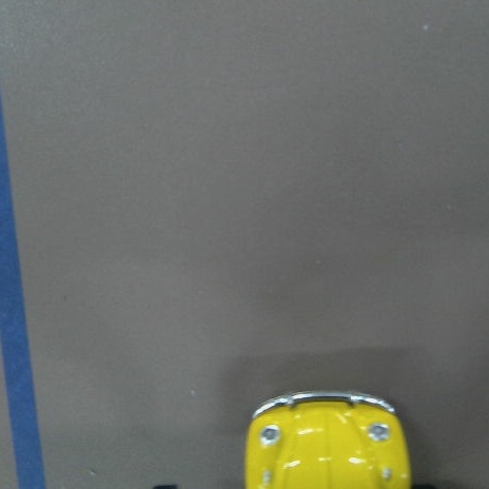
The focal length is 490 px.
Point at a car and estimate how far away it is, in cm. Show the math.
Pixel: (327, 451)
Endpoints: (247, 440), (406, 440)
Size in pixels = 406 - 247 = 159 px
Real size: about 4.7 cm
Depth = focal length * real size / size in pixels = 490 * 4.7 / 159 = 14.5 cm
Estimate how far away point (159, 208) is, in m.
0.160
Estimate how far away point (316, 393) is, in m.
0.160
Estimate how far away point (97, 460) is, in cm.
17.0
